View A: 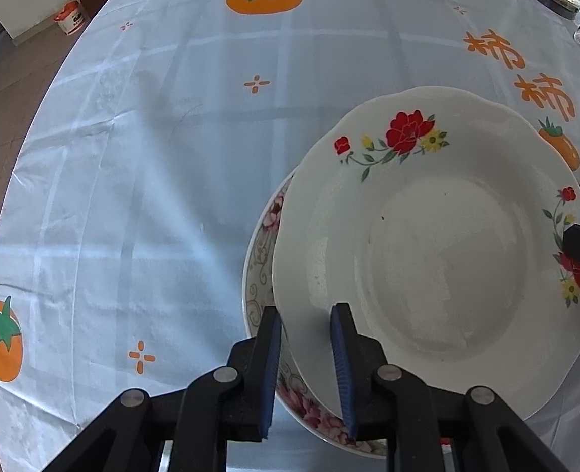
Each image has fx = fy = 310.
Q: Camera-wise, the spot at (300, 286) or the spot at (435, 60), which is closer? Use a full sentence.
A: Of the spot at (300, 286) and the spot at (435, 60), the camera is closer to the spot at (300, 286).
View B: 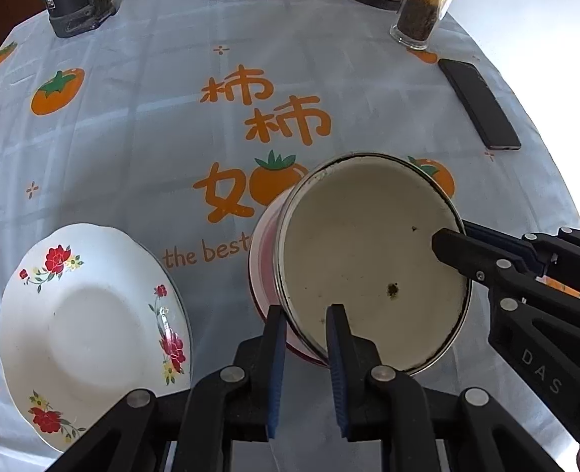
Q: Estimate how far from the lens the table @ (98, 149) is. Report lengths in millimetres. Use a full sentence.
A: Judging by eye, the table @ (98, 149) is 269 mm from the camera.
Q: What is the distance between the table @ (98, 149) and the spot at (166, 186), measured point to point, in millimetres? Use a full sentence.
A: Measured in 3D, the distance from the table @ (98, 149) to the spot at (166, 186) is 100 mm.
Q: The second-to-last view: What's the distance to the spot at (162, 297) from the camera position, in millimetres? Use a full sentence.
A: Measured from the camera, the spot at (162, 297) is 181 mm away.
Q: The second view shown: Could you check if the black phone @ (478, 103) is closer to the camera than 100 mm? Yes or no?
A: No.
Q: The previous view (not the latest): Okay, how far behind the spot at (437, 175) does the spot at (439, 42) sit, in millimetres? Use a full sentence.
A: Seen from the camera, the spot at (439, 42) lies further off than the spot at (437, 175) by about 88 mm.
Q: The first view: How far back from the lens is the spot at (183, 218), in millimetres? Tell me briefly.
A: The camera depth at the spot at (183, 218) is 196 mm.
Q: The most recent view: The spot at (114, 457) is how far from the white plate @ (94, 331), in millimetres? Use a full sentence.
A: Going straight from the white plate @ (94, 331) to the spot at (114, 457) covers 190 mm.
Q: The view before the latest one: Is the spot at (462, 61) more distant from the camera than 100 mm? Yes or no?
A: Yes.
